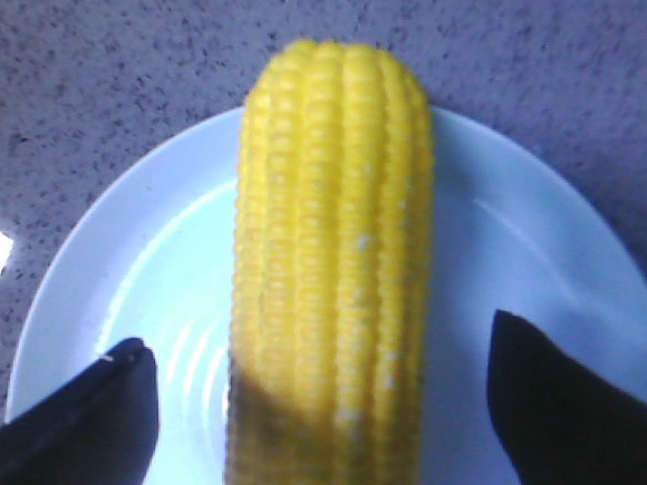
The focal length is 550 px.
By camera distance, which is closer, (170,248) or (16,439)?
(16,439)

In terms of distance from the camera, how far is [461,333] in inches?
6.35

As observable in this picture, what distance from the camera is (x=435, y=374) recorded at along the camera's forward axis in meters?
0.160

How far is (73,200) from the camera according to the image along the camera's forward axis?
0.199 metres

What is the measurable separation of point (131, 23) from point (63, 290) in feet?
0.338

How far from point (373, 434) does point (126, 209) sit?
10.7cm

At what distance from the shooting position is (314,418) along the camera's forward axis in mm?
117

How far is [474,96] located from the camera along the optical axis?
0.565ft

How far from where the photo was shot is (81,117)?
0.669ft

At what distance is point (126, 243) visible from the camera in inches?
7.09

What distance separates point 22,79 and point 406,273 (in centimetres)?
17.7

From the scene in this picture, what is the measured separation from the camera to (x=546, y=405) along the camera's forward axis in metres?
0.094

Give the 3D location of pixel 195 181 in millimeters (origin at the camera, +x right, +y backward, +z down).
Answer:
(-42, -178, -20)

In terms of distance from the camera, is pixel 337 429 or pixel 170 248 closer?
pixel 337 429

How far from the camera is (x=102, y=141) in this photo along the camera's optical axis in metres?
0.200

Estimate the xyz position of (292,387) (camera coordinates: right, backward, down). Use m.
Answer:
(-0.007, -0.118, 0.031)

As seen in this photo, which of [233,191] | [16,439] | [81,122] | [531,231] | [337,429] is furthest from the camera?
[81,122]

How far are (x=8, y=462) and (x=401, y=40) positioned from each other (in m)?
0.159

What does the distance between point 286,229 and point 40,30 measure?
160 millimetres

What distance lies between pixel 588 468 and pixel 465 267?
0.086 metres

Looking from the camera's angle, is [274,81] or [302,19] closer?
[274,81]

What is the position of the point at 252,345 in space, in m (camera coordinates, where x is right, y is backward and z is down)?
(-0.016, -0.125, 0.023)

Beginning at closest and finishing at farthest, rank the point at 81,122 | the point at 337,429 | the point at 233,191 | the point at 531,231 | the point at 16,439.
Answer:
the point at 16,439 → the point at 337,429 → the point at 531,231 → the point at 233,191 → the point at 81,122
